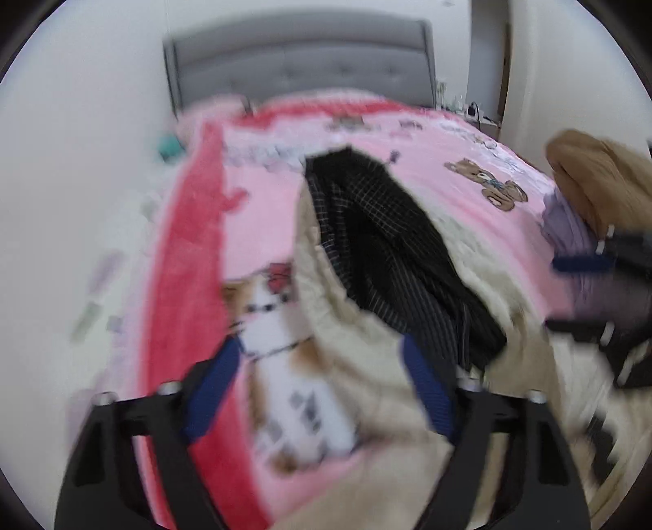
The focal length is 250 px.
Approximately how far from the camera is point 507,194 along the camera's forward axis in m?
0.456

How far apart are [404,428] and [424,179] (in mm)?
485

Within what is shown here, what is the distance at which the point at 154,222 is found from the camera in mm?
417

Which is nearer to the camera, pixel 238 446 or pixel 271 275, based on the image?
pixel 238 446

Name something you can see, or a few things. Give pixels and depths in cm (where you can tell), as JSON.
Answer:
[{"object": "pink cartoon blanket", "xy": [261, 212], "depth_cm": 41.3}, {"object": "white wall", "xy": [82, 122]}, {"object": "grey padded headboard", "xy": [301, 69], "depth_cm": 97.2}, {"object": "brown garment", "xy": [590, 179]}, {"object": "large cream quilted coat", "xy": [366, 387], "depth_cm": 19.8}]

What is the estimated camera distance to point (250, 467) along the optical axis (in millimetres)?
167

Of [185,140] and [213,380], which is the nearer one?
[213,380]

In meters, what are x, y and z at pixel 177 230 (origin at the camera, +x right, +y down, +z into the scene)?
(-0.258, -0.078, 0.385)

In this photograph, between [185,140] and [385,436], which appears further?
[185,140]

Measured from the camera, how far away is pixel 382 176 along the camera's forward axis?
199mm

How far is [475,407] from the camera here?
2.40 inches

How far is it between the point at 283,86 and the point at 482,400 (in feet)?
4.589

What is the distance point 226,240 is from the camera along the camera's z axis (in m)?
0.366

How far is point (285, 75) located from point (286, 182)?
97.8cm

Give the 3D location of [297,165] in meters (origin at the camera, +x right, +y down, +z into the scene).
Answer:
(-0.059, -0.251, 0.538)

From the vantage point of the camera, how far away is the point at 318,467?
171 mm

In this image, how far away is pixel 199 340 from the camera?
0.249 meters

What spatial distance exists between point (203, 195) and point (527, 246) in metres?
0.644
